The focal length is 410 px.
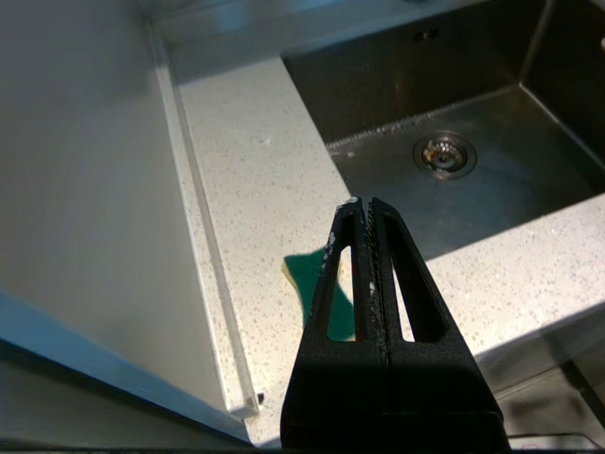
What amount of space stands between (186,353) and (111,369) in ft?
0.289

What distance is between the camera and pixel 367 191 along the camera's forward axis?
2.415 ft

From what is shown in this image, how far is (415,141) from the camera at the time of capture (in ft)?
2.572

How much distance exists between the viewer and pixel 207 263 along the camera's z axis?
0.376m

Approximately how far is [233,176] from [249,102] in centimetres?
12.4

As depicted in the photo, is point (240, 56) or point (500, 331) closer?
point (500, 331)

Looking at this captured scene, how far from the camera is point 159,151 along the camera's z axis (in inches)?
15.65

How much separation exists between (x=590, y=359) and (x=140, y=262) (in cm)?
108.2

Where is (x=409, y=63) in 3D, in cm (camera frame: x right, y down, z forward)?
(18.9, -28.8, 71.5)

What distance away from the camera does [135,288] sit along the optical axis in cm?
21.9

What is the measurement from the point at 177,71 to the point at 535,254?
52.3cm

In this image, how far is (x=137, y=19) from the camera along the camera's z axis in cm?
56.8

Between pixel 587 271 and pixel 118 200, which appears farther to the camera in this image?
pixel 587 271

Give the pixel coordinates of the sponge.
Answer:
[311, 286]

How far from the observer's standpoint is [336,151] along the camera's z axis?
776 mm

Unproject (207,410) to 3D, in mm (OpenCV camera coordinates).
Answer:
(-64, 125, 281)

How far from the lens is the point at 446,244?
25.96 inches

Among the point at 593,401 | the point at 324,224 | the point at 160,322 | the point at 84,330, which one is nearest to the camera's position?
the point at 84,330
